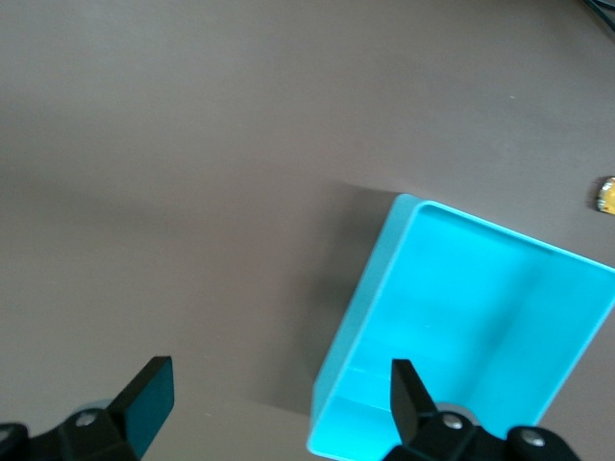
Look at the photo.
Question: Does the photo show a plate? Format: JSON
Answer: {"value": false}

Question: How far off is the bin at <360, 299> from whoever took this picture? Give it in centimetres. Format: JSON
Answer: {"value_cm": 44}

